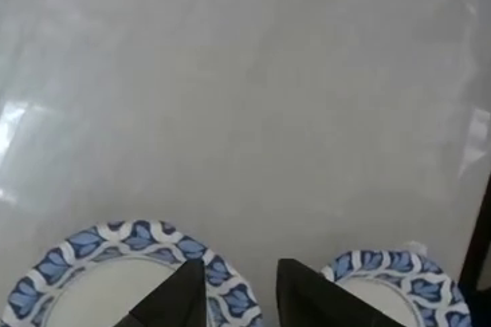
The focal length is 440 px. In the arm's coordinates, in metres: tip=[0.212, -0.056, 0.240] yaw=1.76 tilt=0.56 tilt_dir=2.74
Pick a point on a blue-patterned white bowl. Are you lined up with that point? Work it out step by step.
Blue-patterned white bowl: at (145, 240)
Where the gripper would land: (118, 263)
Offset right in the picture ~ 0.015 m
Offset up in the picture ~ 0.016 m
Picture right, in the arm's axes = (cos(yaw), sin(yaw)) = (cos(1.76), sin(1.76)) = (-0.188, 0.982)
Picture up, in the arm's axes = (-sin(yaw), cos(yaw)) = (-0.982, -0.188)
Move = offset right * picture right + offset up * picture up = 0.015 * (-0.188, 0.982) + 0.016 * (-0.982, -0.188) = (-0.019, 0.012) m
New position = tip + move = (0.212, -0.056) + (-0.019, 0.012) = (0.193, -0.044) m
Length of the move = sqrt((-0.019)**2 + 0.012**2) = 0.022 m
Lined up (within 0.02 m)? 0.022 >= 0.02, so no
